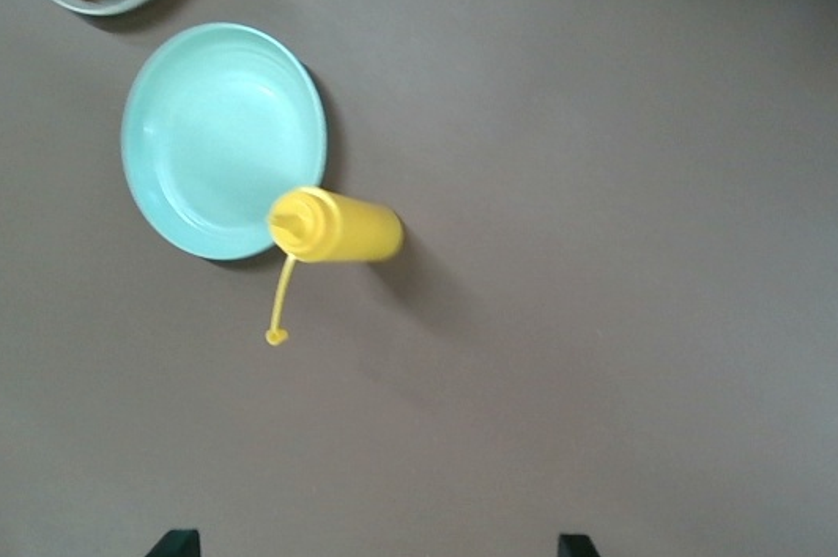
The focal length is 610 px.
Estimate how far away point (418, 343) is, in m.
0.52
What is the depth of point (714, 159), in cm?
44.2
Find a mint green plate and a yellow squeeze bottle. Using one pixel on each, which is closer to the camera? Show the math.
Mint green plate: at (222, 117), depth ~ 53.9 cm
Yellow squeeze bottle: at (317, 224), depth ~ 37.6 cm
Compare the depths: 37.6 < 53.9
Closer to the camera: yellow squeeze bottle
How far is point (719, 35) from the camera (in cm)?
43.2
